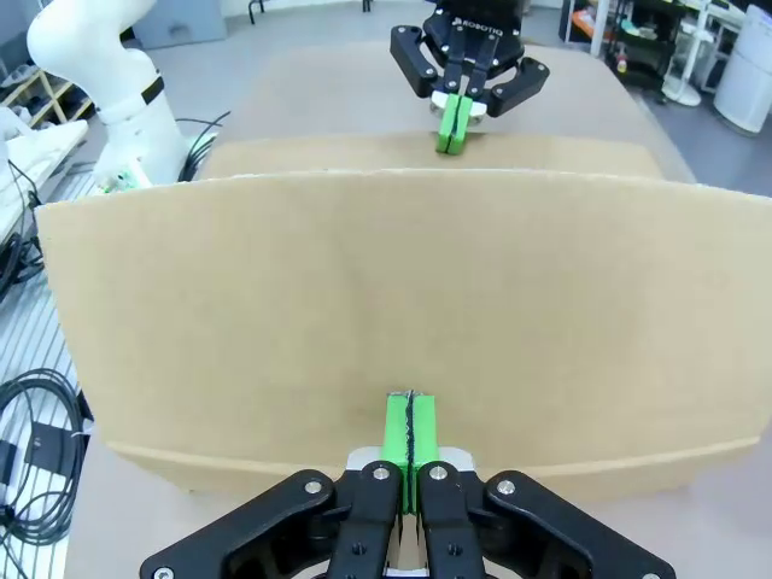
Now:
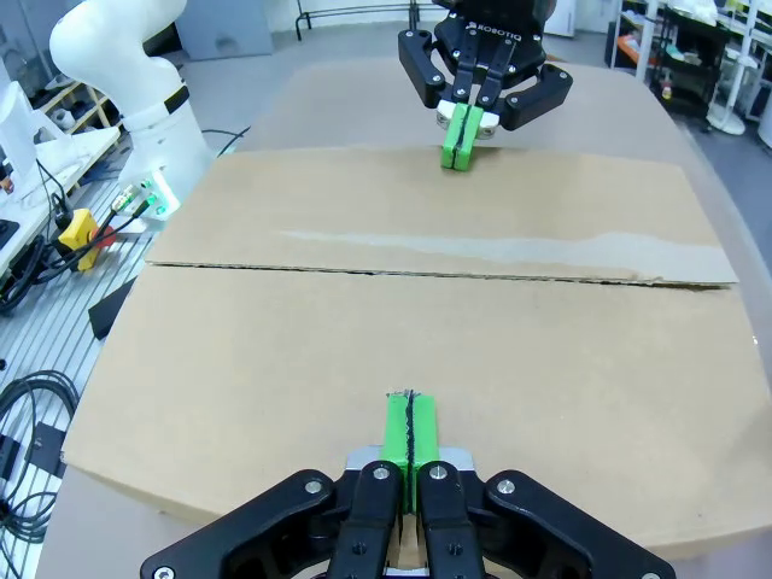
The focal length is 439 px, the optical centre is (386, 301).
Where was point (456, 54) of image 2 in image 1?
[445, 49]
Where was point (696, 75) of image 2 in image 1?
[651, 49]
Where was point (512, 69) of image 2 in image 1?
[495, 62]
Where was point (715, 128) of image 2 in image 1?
[671, 99]
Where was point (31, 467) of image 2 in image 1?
[32, 468]
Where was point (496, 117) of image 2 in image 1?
[484, 106]
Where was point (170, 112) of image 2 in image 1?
[147, 103]
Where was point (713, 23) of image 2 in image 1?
[669, 0]
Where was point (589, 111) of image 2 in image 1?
[553, 92]
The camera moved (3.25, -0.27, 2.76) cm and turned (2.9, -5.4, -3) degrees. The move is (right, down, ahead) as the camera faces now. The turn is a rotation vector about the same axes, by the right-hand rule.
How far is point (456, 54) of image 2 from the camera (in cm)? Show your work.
Same point in image 1: (445, 49)
Lens distortion: too large to triangulate
Depth by eye ~ 25.9 cm
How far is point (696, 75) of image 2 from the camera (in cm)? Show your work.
Same point in image 1: (651, 49)
Lens distortion: too large to triangulate
Depth by eye ~ 184.7 cm
